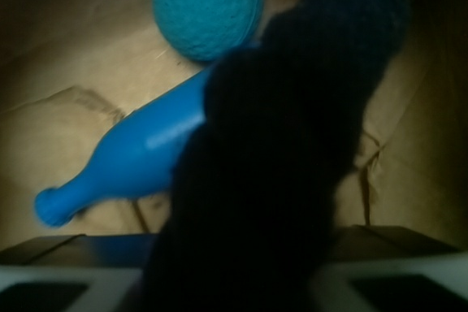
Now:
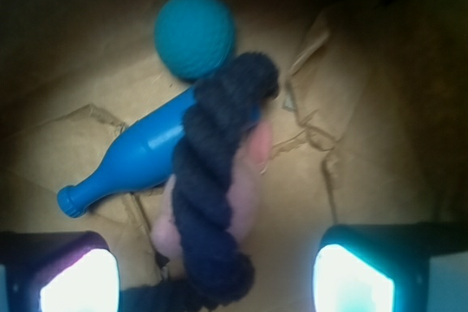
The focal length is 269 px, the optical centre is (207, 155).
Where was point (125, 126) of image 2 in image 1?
[120, 114]
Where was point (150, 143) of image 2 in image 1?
[150, 143]
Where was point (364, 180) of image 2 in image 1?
[408, 194]
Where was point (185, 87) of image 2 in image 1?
[197, 68]
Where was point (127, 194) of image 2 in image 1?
[123, 199]
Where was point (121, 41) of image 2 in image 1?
[116, 3]
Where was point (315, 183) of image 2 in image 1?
[351, 194]
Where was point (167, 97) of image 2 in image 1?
[174, 78]
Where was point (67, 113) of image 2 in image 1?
[48, 95]
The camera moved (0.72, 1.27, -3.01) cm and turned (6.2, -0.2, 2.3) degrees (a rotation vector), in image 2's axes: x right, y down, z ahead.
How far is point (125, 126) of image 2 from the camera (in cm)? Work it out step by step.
Same point in image 1: (120, 114)
Lens distortion: small
With the camera's turn undone = (120, 114) rotated by (-6.2, 0.2, -2.3) degrees = (121, 147)
Parallax in y = 147 - 126 = 21 px
Pixels from centre = 147 - 155 = -8 px
Depth = (focal length × move down - pixels from centre × move ahead) / parallax = (269 × 1.27 - (-8) × (-3.01)) / 21 = (341.63 - 24.08) / 21 = 317.55 / 21 = 15.1 cm
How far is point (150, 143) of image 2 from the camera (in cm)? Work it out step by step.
Same point in image 1: (150, 143)
Lens distortion: small
With the camera's turn undone = (150, 143) rotated by (-6.2, 0.2, -2.3) degrees = (151, 174)
Parallax in y = 174 - 143 = 31 px
Pixels from centre = 174 - 155 = 19 px
Depth = (focal length × move down - pixels from centre × move ahead) / parallax = (269 × 1.27 - 19 × (-3.01)) / 31 = (341.63 - (-57.19)) / 31 = 398.82 / 31 = 12.9 cm
